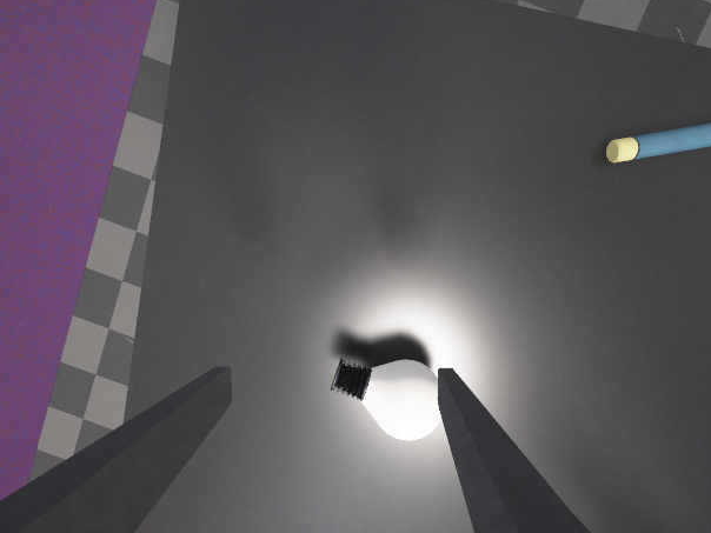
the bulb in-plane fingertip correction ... right by 2 centimetres; down by 3 centimetres
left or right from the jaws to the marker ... right
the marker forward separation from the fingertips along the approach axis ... 6 centimetres
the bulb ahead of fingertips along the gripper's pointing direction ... 4 centimetres
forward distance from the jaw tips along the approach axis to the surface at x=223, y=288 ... 8 centimetres
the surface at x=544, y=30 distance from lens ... 17 centimetres
